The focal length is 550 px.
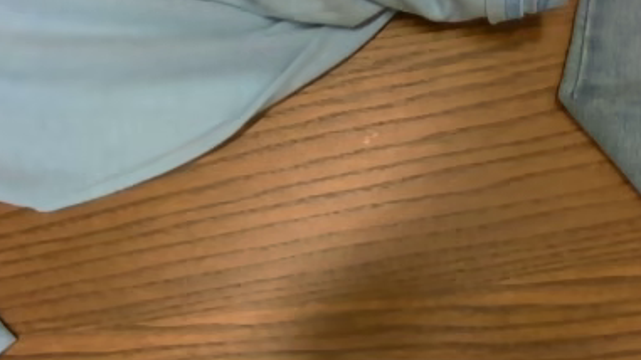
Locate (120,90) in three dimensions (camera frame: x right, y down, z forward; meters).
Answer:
(-0.102, -0.046, 0.286)

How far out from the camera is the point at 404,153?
27.1 cm

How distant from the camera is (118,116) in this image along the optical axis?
0.284 m

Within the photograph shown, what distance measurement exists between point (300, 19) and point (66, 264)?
0.170 m

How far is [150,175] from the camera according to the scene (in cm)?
28.0

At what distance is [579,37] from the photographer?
10.51 inches

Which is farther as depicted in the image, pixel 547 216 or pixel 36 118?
pixel 36 118

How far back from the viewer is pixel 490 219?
26.5cm

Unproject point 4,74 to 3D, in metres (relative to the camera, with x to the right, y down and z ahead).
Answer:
(-0.164, -0.054, 0.291)

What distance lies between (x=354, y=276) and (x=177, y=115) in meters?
0.121

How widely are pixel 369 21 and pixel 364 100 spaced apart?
4.0cm

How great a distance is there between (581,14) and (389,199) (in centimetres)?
13.3

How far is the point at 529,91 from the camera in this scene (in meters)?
0.270

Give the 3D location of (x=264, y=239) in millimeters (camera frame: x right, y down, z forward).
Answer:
(-27, 30, 272)

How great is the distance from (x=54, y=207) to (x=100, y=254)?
34mm

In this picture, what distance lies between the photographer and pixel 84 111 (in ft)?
0.938

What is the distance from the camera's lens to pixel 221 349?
0.878ft

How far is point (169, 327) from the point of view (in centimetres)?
27.1

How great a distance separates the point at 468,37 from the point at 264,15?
104mm

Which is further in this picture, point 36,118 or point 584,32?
point 36,118
